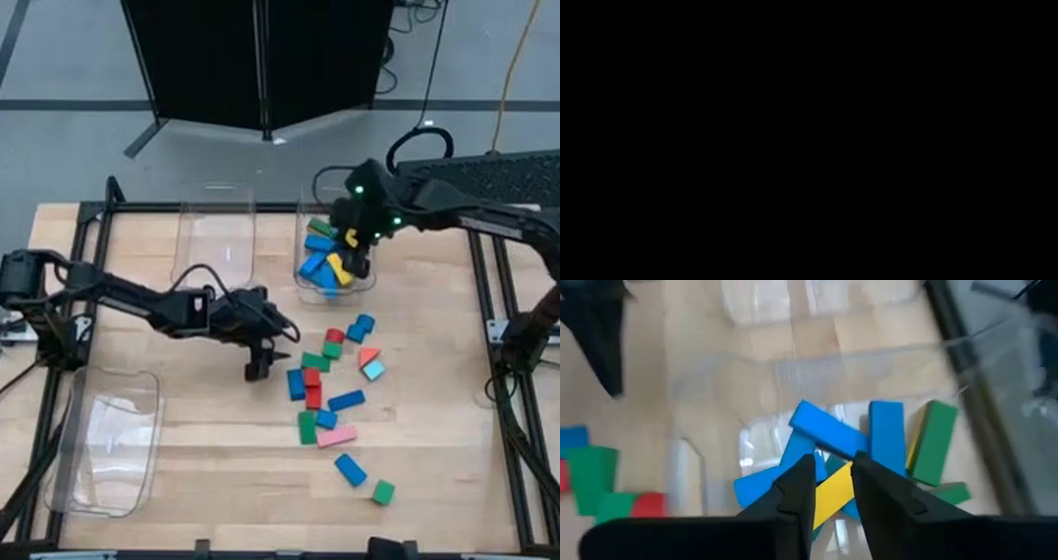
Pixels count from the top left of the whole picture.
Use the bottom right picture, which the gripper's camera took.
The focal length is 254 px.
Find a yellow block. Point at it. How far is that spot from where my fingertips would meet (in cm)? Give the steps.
Where the fingertips would meet: at (834, 464), depth ≈ 10.9 cm
Yellow block: at (832, 494), depth ≈ 20.7 cm
Forward = object depth - fingertip depth = 20.7 - 10.9 = 9.8 cm
Right of the fingertips ≈ 0.8 cm
Down from the fingertips ≈ 4.1 cm
Total distance = √(forward² + right² + down²) = √(9.8² + 0.8² + 4.1²) = 10.7 cm
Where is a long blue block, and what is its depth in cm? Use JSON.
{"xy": [828, 430], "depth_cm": 22.1}
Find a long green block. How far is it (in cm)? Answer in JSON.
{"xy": [932, 440], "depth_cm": 22.1}
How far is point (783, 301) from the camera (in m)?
0.293
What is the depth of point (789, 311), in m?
0.290
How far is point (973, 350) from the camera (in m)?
0.266
